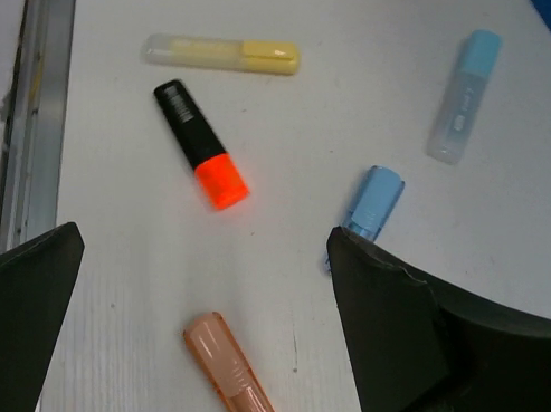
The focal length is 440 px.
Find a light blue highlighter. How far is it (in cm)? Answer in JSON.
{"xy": [461, 104], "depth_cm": 32.4}
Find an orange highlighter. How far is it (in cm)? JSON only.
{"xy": [210, 341], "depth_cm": 26.1}
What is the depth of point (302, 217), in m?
0.304
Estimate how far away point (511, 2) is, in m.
0.377
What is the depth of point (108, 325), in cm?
27.5
